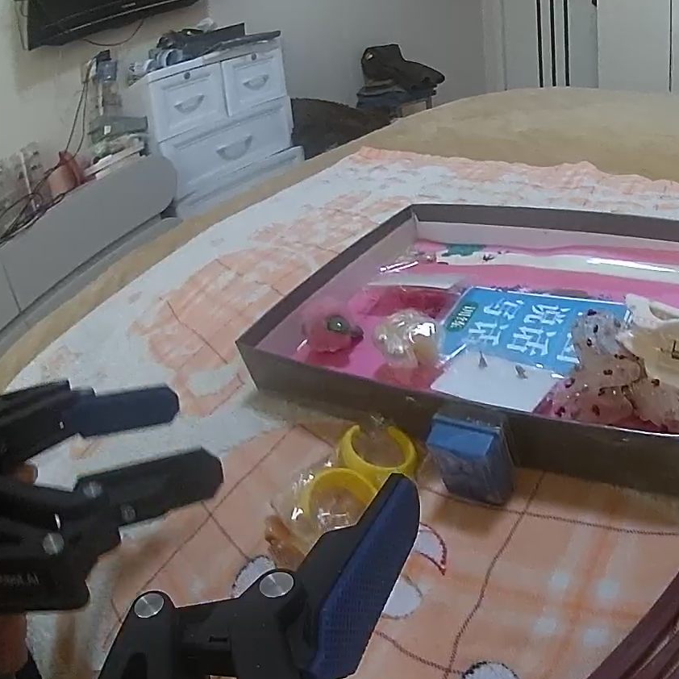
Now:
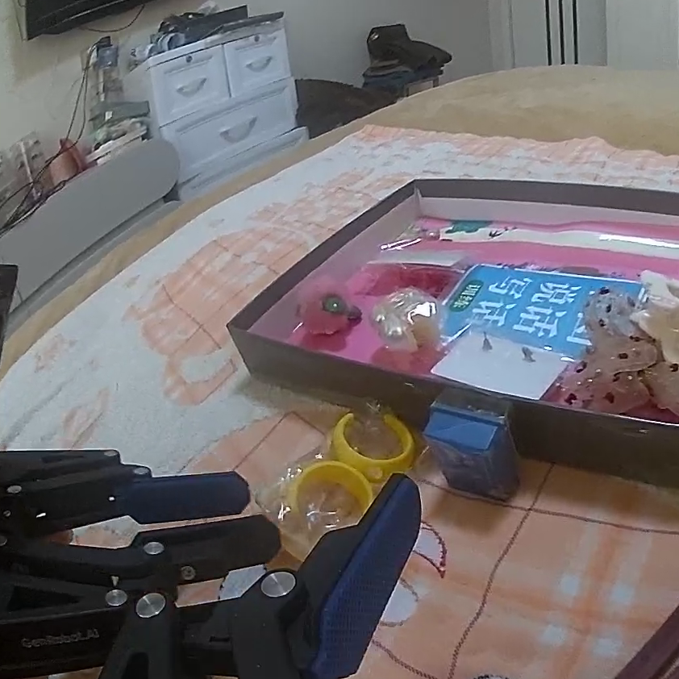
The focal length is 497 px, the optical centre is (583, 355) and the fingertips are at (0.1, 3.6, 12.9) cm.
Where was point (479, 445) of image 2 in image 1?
[478, 453]
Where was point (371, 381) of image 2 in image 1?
[375, 396]
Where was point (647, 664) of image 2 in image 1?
[630, 650]
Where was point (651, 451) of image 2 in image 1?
[634, 459]
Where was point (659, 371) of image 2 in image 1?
[641, 386]
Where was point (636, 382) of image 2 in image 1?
[620, 396]
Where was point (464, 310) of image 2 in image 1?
[461, 330]
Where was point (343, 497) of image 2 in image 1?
[350, 502]
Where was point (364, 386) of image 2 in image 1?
[369, 401]
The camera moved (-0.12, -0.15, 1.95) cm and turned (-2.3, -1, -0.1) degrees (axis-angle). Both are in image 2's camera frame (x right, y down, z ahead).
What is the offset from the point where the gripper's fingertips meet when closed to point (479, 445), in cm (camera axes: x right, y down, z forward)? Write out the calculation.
Same point in image 1: (478, 453)
Lens distortion: too large to triangulate
Estimated depth ≈ 17.6 cm
Right of the camera ≈ -3.8 cm
Down from the camera ≈ 3.3 cm
Offset = (right, down, depth) - fingertips = (-3.8, 3.3, 17.6) - (0.1, 3.6, 12.9) = (-3.9, -0.3, 4.7) cm
Would closing now pinch that exact spot? no
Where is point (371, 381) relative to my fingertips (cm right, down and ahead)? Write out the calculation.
Same point in image 1: (375, 396)
Lens distortion: noticeable, but triangulation still works here
Without the rotation = (375, 396) rotated by (2.3, 1, 0.1) degrees = (386, 375)
Shift in x = 386 - 371 = 15 px
Pixels from centre = 386 - 583 = -197 px
Depth = (focal length · move right - pixels from centre · move ahead) / shift = (497 · (-0.12) - (-197) · 1.95) / 15 = (-59.64 - (-384.15)) / 15 = 324.51 / 15 = 21.6 cm
Right of the camera ≈ -9.9 cm
Down from the camera ≈ 1.2 cm
Offset = (right, down, depth) - fingertips = (-9.9, 1.2, 21.6) - (0.1, 3.6, 12.9) = (-10.0, -2.4, 8.7) cm
Would closing now pinch that exact spot? no
